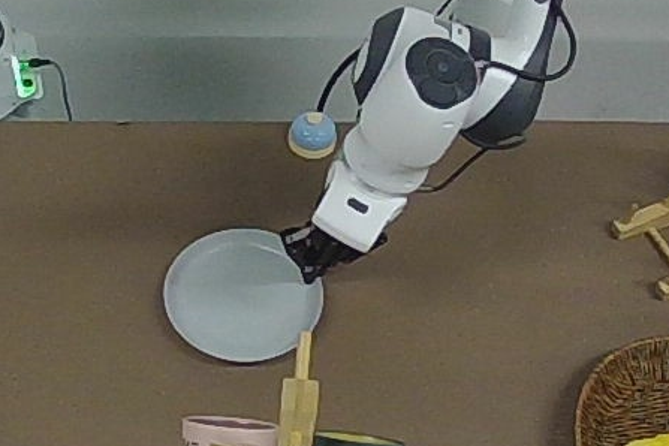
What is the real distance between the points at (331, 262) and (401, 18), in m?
0.294
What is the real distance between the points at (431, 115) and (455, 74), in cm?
4.2
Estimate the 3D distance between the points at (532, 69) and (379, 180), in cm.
18.2
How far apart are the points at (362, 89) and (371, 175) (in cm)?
8.4
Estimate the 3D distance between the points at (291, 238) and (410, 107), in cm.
24.4
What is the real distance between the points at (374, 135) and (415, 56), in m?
0.080
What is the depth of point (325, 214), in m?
0.884
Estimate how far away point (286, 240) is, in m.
1.002
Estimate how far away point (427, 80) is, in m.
0.793
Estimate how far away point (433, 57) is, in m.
0.802
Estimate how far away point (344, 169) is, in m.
0.896
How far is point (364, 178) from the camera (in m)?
0.881
